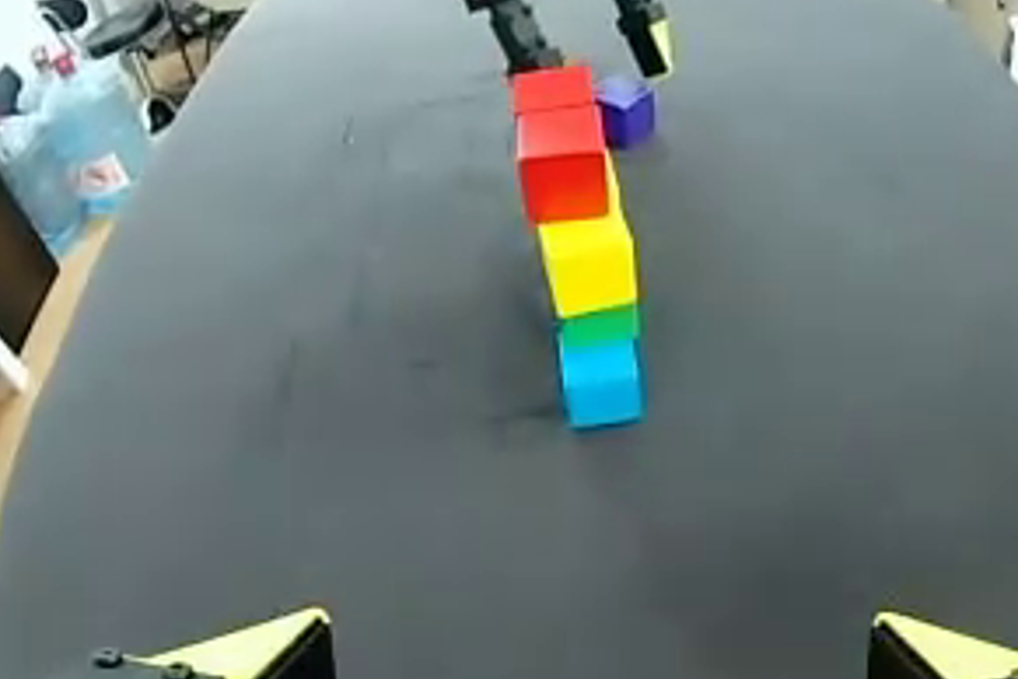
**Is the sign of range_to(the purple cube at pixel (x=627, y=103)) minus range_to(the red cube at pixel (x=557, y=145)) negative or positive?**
positive

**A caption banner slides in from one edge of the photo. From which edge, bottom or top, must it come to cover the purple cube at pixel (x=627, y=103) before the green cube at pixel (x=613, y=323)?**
top

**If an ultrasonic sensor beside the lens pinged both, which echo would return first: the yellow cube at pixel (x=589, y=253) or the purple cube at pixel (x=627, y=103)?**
the yellow cube

